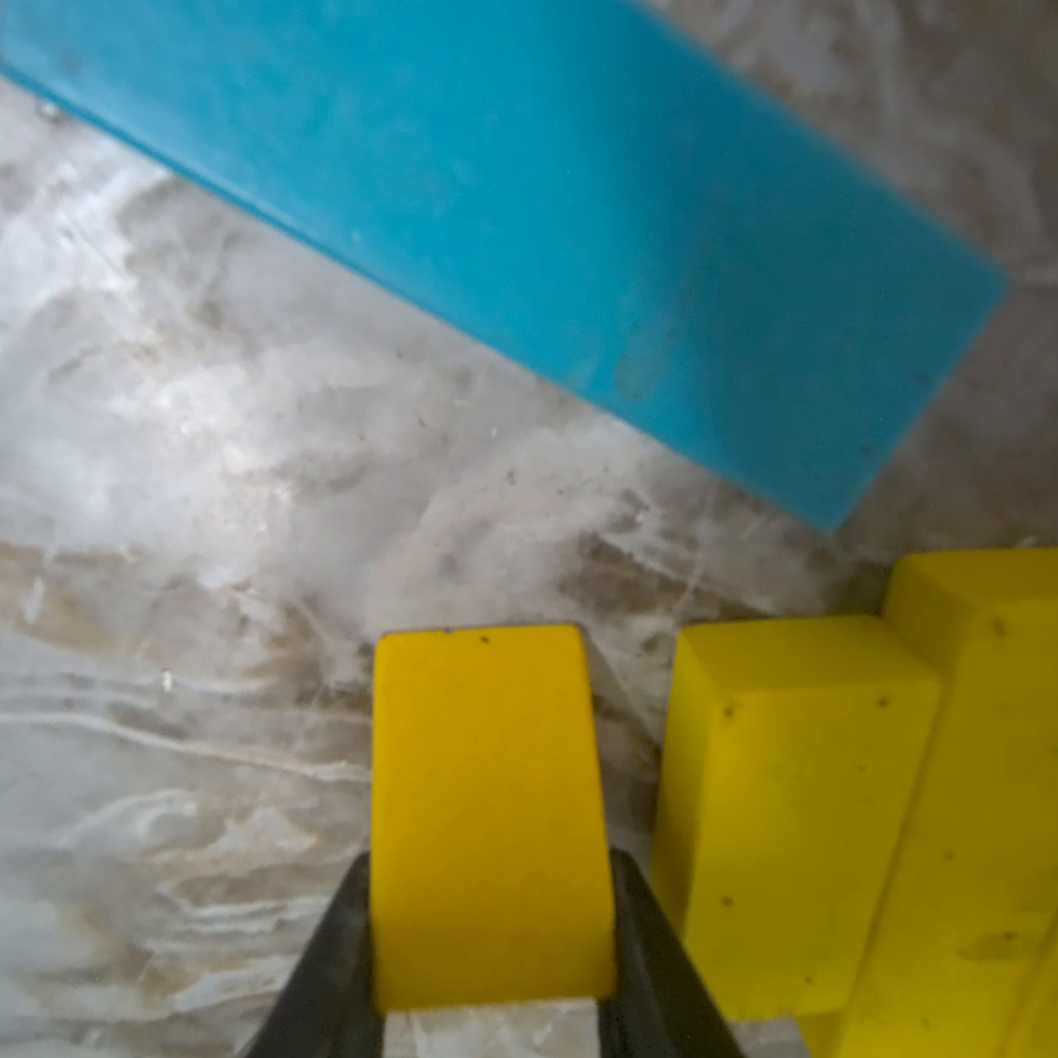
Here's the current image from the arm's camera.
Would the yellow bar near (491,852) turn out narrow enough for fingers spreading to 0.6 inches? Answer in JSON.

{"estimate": false}

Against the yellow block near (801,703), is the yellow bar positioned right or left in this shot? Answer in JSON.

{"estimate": "left"}

